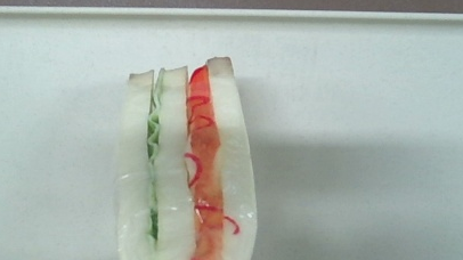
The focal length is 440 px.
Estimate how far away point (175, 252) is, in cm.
13.1
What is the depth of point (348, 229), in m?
0.268
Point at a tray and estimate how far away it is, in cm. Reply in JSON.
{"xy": [396, 183], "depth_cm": 26.2}
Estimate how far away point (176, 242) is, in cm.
13.2
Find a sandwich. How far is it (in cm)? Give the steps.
Location: (185, 205)
Edges: (117, 230), (255, 227)
Size in the image = √((255 - 117)² + (230 - 227)²) = 138 px
True size ≈ 4.2 cm
Depth = focal length · true size / size in the image = 440 · 4.2 / 138 = 13.4 cm
